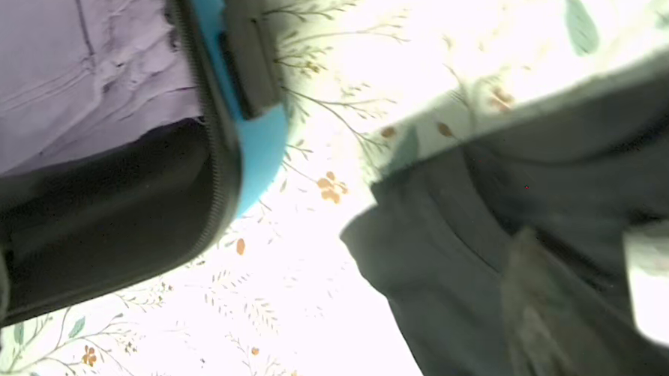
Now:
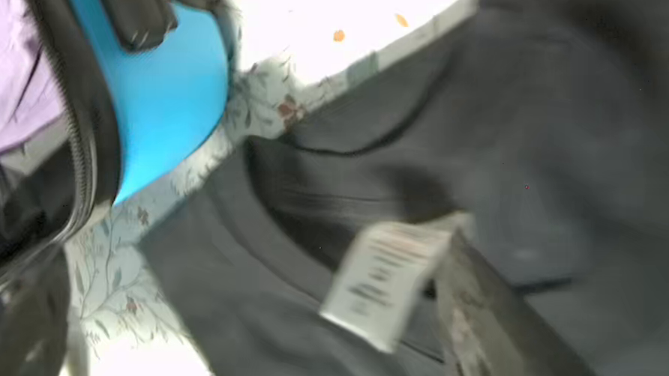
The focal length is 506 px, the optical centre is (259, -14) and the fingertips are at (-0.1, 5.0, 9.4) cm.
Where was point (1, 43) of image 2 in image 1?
[56, 79]
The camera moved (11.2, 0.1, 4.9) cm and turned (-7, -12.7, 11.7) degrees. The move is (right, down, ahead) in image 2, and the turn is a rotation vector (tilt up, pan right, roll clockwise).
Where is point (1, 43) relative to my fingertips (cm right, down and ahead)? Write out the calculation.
Match in image 1: (56, 79)
Lens distortion: small
With the camera's turn undone = (56, 79) rotated by (7, 12.7, -11.7) degrees = (194, 38)
Disparity in x = 194 - 1 = 193 px
Pixels from centre = 194 - 259 = -65 px
Depth = (focal length * move right - pixels from centre * move ahead) / disparity = (506 * 11.2 - (-65) * 4.9) / 193 = (5667.2 - (-318.5)) / 193 = 5985.7 / 193 = 31.0 cm
Right of the camera ~ -15.8 cm
Down from the camera ~ 3.3 cm
Offset = (right, down, depth) - fingertips = (-15.8, 3.3, 31.0) - (-0.1, 5.0, 9.4) = (-15.7, -1.7, 21.6) cm
Between the fingers? no
